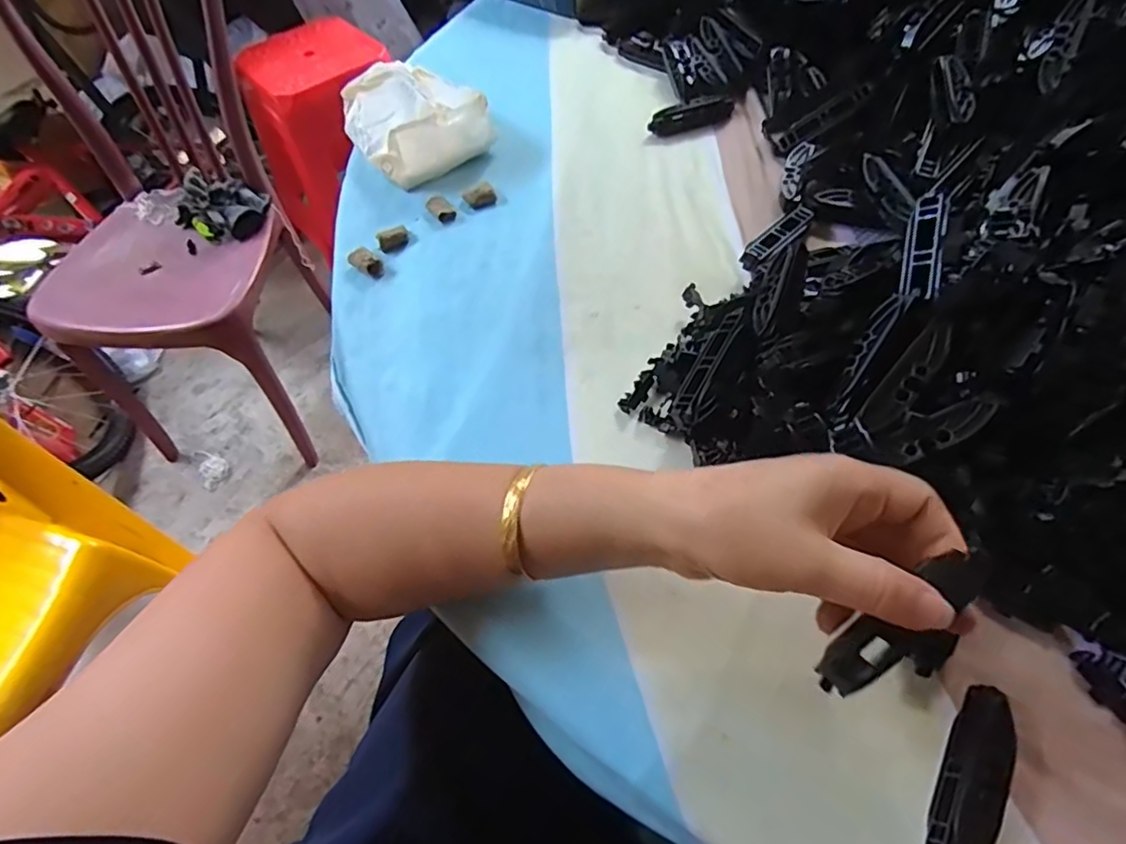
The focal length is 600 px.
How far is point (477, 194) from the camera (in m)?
0.482
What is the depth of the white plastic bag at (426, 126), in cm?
53.1
